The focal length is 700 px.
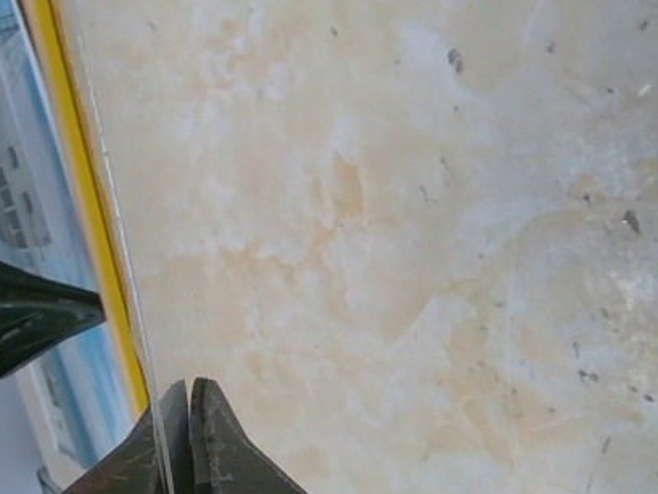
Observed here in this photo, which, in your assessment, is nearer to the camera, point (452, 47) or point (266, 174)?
point (452, 47)

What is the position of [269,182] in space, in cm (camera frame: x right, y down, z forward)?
(-2.3, -2.3, 25.7)

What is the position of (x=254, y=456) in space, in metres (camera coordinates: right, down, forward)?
(-0.011, 0.030, 0.098)

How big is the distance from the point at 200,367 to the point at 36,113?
0.202m

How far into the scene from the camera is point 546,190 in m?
0.173

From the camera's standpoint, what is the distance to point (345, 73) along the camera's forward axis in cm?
21.1

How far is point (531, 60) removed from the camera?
0.166 meters

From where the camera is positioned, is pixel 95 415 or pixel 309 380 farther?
pixel 95 415

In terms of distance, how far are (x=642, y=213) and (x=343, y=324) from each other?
0.112 m

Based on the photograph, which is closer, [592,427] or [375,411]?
[592,427]

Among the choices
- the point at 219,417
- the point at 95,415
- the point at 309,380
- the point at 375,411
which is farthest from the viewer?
the point at 95,415

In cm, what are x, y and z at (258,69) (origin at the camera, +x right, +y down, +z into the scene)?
(-2.5, -6.1, 24.3)

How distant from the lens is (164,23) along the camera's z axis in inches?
11.09

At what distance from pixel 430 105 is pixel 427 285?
0.170 feet

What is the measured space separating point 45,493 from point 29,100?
608 mm

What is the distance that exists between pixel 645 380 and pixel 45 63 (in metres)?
0.333

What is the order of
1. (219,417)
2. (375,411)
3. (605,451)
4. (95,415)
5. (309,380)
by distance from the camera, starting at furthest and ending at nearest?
(95,415), (309,380), (375,411), (605,451), (219,417)

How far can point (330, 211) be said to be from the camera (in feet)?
0.768

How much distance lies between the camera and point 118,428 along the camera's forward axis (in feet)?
1.583

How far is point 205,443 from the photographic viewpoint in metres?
0.102

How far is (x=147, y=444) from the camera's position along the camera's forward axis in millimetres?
98

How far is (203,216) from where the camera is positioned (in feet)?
0.992

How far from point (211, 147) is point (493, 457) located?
157mm
